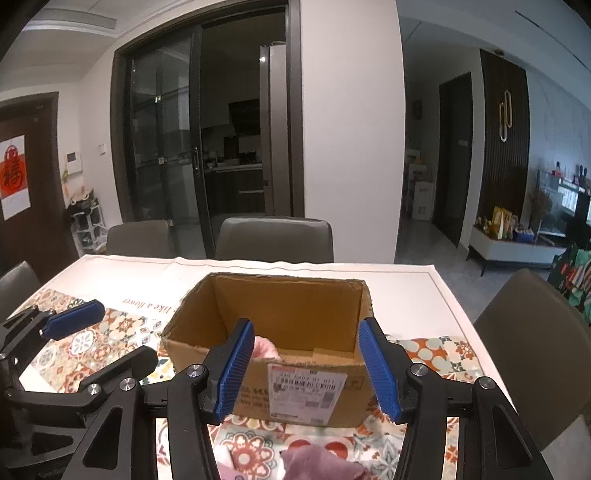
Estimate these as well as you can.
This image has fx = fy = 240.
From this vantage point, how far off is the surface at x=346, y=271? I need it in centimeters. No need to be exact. 64cm
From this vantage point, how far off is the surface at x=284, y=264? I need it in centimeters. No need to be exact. 69cm
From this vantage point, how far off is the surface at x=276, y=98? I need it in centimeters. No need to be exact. 140cm
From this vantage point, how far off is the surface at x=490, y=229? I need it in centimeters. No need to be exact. 175cm
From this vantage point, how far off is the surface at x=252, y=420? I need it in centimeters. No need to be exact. 26cm
